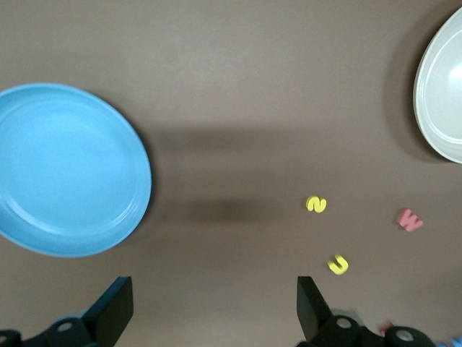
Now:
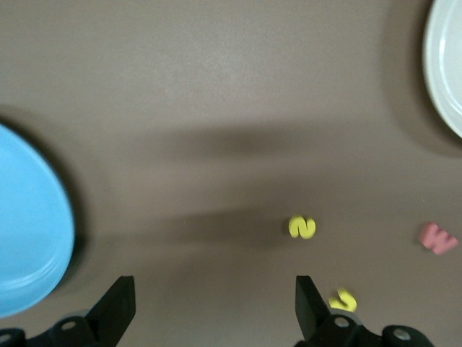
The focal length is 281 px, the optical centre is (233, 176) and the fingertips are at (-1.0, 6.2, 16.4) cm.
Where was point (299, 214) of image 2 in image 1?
[314, 194]
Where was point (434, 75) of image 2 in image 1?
[419, 104]
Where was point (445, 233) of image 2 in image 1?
[415, 217]
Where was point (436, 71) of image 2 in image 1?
[421, 101]
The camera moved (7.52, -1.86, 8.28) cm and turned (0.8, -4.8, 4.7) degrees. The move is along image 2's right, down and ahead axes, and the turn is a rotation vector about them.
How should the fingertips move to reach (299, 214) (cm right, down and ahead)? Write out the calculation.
Match in image 1: (314, 194)
Lens distortion: small
Corrected for the turn = (314, 194) rotated by (-0.8, 4.8, -4.7) degrees = (342, 191)
Parallax in x = 342 - 299 = 43 px
Pixels from centre = 342 - 233 = 109 px
Depth = (focal length * move right - pixels from centre * move ahead) / parallax = (281 * 7.52 - 109 * 8.28) / 43 = (2113.12 - 902.52) / 43 = 1210.6 / 43 = 28.2 cm
Right of the camera = (x - centre x) * depth / focal length = (299 - 233) * 28.2 / 281 = 6.6 cm
Down from the camera = (y - centre y) * depth / focal length = (214 - 176) * 28.2 / 281 = 3.8 cm
From the fingertips = (right, down, depth) - fingertips = (6.6, 3.8, 28.2) - (-1.0, 6.2, 16.4) = (7.6, -2.4, 11.8) cm
If I closed now, would that point be between the fingertips? no
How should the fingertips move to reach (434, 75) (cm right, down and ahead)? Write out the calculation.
Match in image 1: (419, 104)
Lens distortion: small, but there's too little parallax to triangulate reliably
Depth by eye ≈ 23.1 cm
Right of the camera ≈ 16.7 cm
Down from the camera ≈ -8.4 cm
From the fingertips = (right, down, depth) - fingertips = (16.7, -8.4, 23.1) - (-1.0, 6.2, 16.4) = (17.7, -14.6, 6.7) cm
If I closed now, would that point be between the fingertips? no
